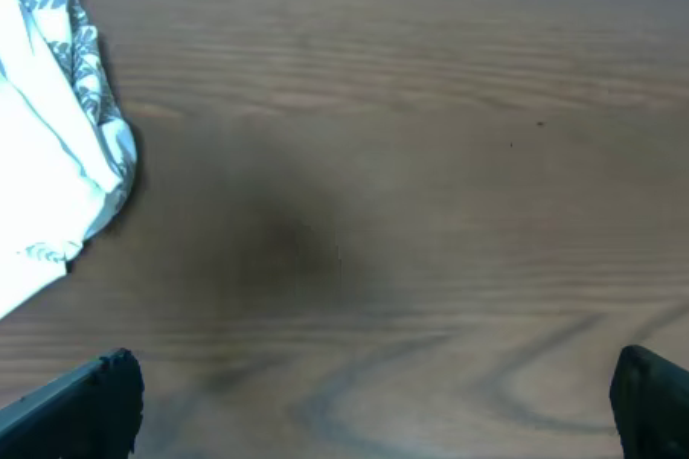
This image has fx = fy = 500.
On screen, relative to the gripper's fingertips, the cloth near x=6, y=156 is higher.
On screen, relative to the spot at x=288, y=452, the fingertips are higher.
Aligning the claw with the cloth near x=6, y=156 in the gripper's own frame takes 20.2 cm left and 2.8 cm down.
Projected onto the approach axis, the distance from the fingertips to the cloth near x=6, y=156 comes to 18.5 cm.
